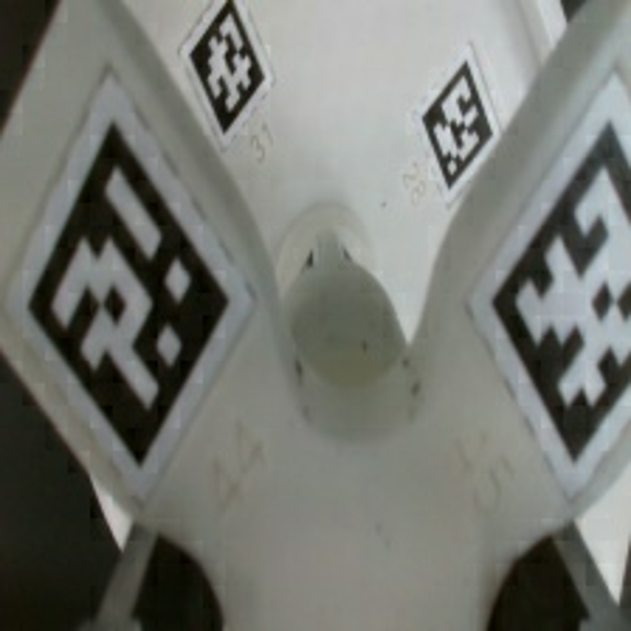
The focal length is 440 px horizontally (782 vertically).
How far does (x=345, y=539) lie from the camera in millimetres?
69

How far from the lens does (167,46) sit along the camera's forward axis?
161 millimetres

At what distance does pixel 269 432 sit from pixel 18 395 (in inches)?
6.57

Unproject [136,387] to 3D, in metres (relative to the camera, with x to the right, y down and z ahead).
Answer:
(-0.025, 0.006, 0.062)

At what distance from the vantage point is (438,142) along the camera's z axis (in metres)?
0.17

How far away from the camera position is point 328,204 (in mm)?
172

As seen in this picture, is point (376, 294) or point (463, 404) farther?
point (376, 294)

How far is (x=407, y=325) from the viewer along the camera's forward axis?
181mm

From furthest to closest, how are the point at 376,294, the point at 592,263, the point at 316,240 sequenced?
the point at 316,240 → the point at 376,294 → the point at 592,263

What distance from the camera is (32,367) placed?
6.0 centimetres

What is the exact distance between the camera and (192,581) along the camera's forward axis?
6.8cm

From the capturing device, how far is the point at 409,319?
7.09 inches

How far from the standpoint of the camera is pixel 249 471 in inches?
2.60

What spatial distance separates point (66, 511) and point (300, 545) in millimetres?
166

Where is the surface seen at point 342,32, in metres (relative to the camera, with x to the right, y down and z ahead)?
(0.008, -0.057, 0.163)

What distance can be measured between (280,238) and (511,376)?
0.400 ft

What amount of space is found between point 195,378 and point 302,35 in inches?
4.66

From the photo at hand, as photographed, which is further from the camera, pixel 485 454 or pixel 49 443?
pixel 49 443

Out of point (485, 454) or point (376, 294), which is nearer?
point (485, 454)

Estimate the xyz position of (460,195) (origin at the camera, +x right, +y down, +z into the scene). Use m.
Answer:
(0.055, -0.025, 0.173)

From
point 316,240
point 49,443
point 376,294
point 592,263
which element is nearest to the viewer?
point 592,263

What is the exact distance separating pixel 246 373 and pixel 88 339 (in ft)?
0.07
